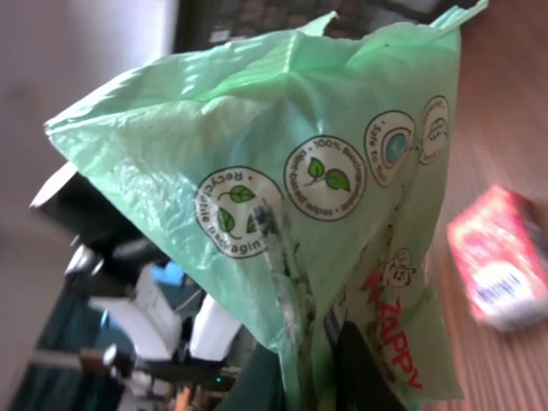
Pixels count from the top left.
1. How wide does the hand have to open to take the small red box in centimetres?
5.5 cm
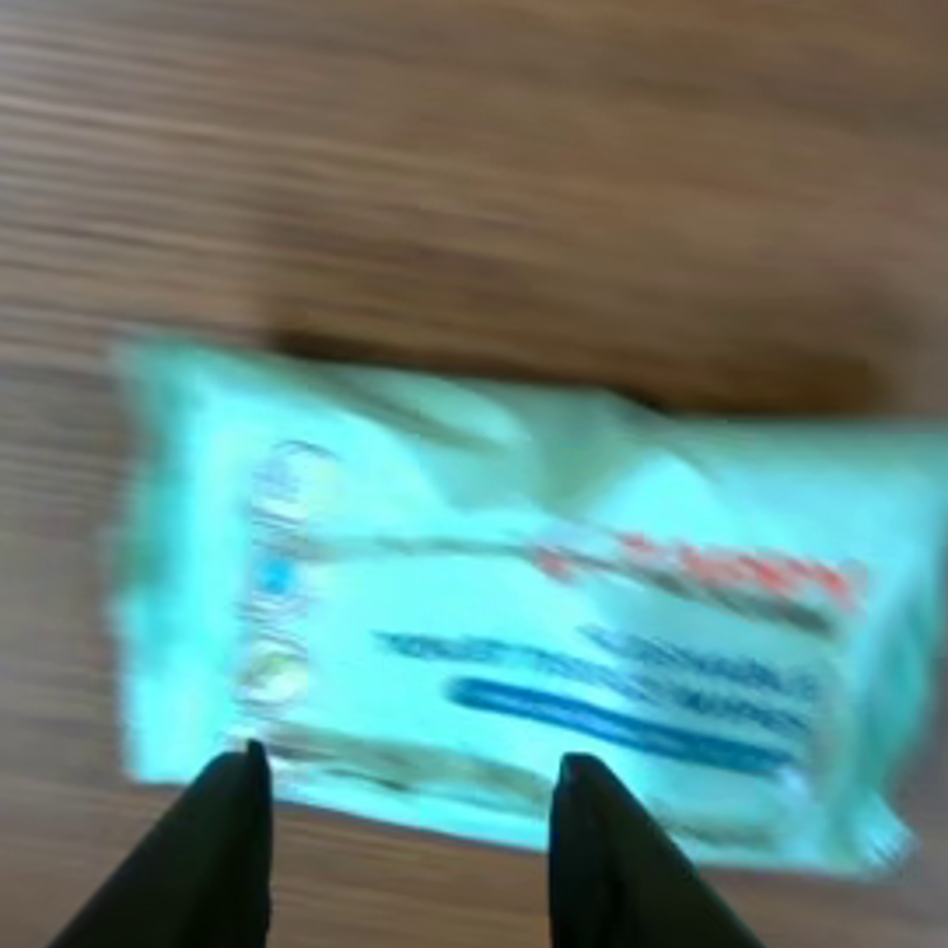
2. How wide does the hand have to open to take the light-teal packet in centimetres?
7.1 cm
